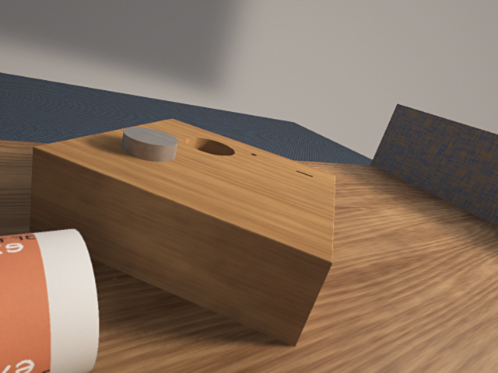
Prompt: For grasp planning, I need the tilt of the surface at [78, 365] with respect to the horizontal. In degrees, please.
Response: 81

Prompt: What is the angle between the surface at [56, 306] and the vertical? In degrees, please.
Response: 40

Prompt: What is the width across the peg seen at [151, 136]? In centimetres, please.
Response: 3.8

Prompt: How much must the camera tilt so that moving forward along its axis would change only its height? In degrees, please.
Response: 69

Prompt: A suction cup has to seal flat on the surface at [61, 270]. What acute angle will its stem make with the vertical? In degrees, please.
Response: 24

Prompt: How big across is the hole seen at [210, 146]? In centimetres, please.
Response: 4.6

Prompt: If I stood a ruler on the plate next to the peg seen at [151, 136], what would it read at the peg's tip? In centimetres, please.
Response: 1.2

